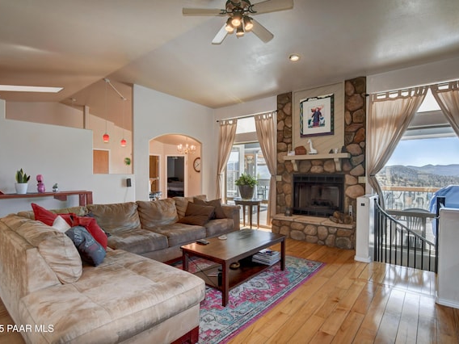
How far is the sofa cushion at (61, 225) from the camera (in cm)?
243.6
